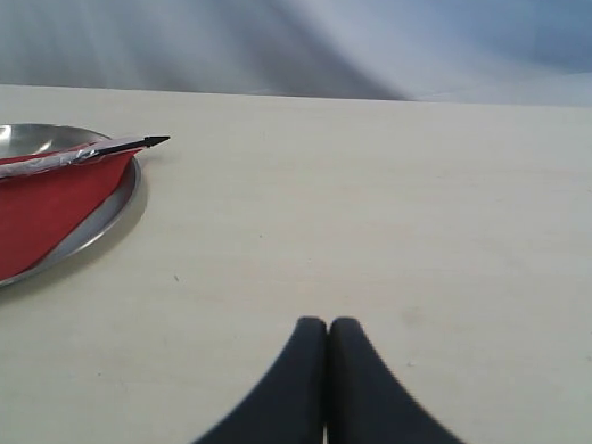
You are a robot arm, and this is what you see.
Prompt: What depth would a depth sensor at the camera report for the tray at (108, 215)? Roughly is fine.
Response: 48 cm

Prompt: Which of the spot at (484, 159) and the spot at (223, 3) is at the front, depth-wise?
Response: the spot at (484, 159)

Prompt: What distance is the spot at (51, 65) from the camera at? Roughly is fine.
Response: 117 cm

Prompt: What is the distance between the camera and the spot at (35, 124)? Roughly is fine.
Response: 59 cm

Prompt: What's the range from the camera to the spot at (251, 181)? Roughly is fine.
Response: 54 cm

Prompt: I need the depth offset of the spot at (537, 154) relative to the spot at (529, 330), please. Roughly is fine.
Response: 21 cm

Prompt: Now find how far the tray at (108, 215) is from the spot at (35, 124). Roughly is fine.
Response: 19 cm

